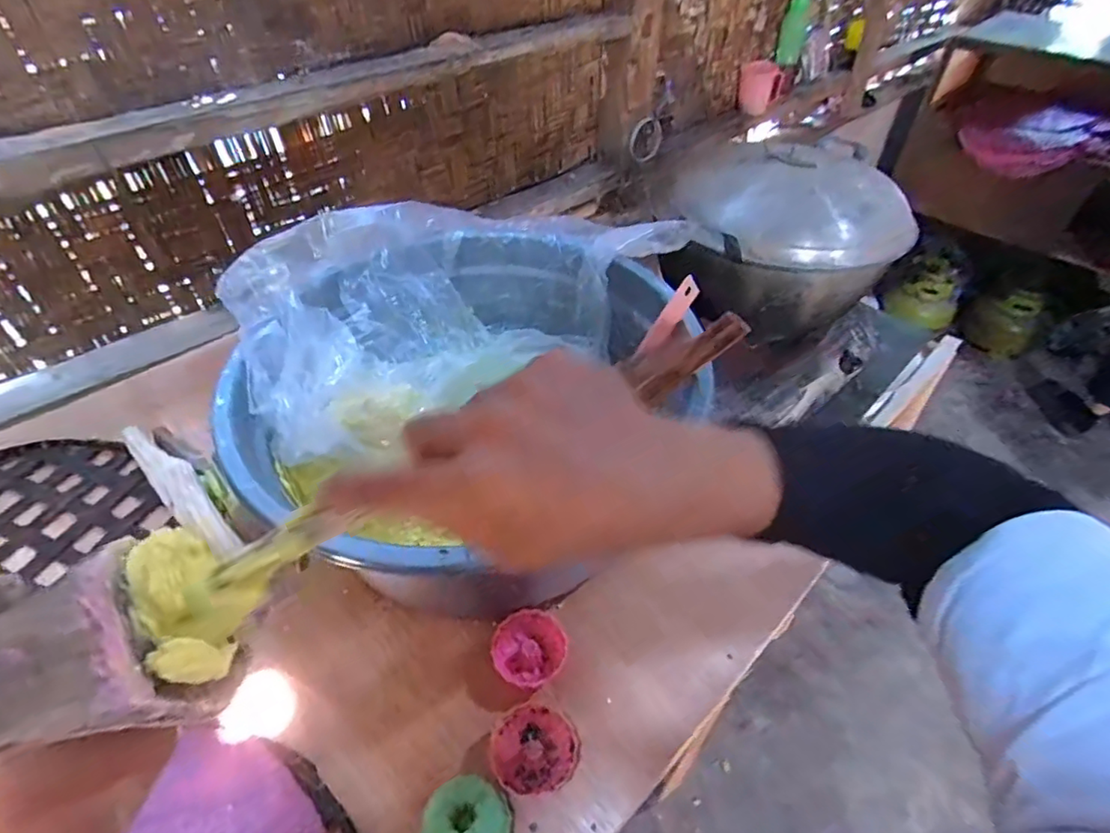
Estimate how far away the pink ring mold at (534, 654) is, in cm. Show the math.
Opposite edges: (529, 609), (529, 690)
Physical size ≈ 6.9 cm
Size in the image = 690 - 609 = 81 px
Focal length ≈ 570 px
Depth = focal length * physical size / size in the image = 570 * 6.9 / 81 = 48.6 cm
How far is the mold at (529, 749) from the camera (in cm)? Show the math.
Opposite edges: (534, 703), (534, 795)
Physical size ≈ 6.9 cm
Size in the image = 795 - 703 = 92 px
Depth = focal length * physical size / size in the image = 570 * 6.9 / 92 = 42.8 cm
